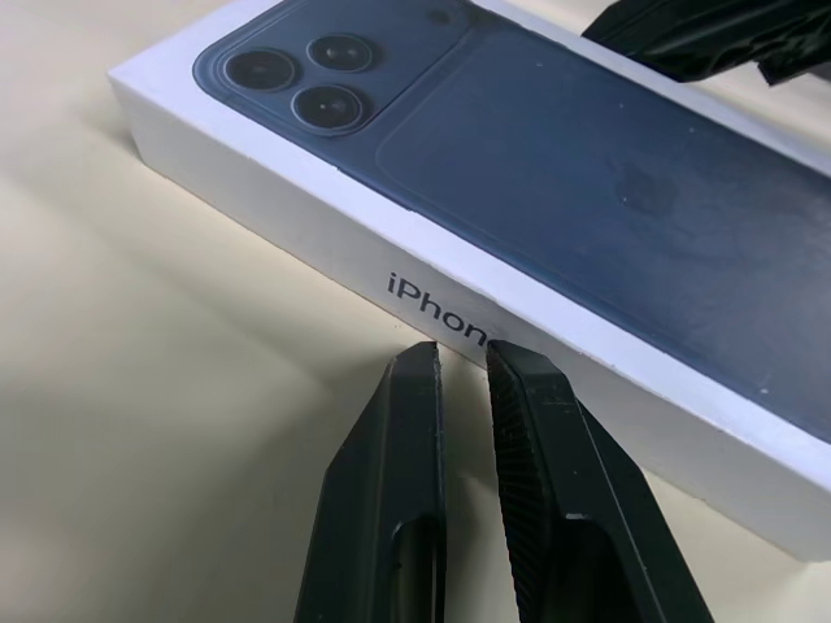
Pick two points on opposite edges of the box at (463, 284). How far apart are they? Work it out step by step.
Real size: about 17.9 cm
Edge pixels: (161, 43), (806, 558)
Size in the image = sqrt((806 - 161)^2 + (558 - 43)^2) = 825 px
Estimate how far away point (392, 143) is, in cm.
10.8
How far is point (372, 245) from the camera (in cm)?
9.8
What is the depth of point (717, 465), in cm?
9.4
